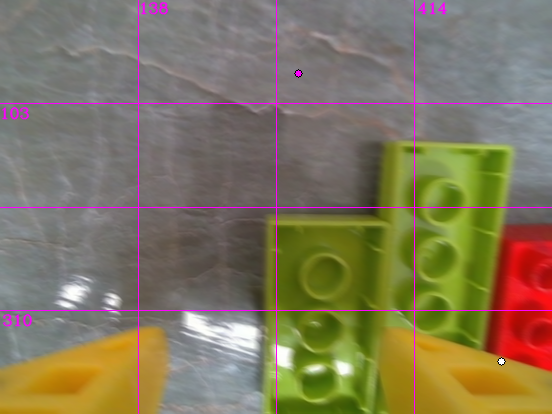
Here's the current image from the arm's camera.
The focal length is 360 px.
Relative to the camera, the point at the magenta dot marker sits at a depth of 9.9 cm.
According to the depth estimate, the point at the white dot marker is 7.2 cm from the camera.
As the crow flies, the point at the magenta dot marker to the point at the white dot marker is 8.2 cm.
